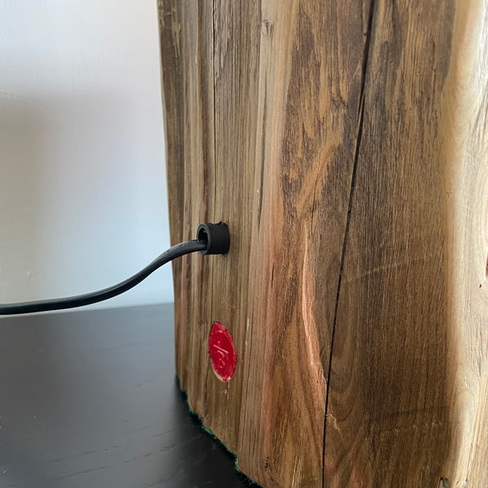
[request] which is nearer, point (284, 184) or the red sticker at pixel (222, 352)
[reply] point (284, 184)
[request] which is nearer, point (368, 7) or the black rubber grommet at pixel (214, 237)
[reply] point (368, 7)
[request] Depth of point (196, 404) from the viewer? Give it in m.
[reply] 0.381
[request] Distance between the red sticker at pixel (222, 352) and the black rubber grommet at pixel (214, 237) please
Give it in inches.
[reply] 2.0
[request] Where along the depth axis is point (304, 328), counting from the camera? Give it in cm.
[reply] 30.8
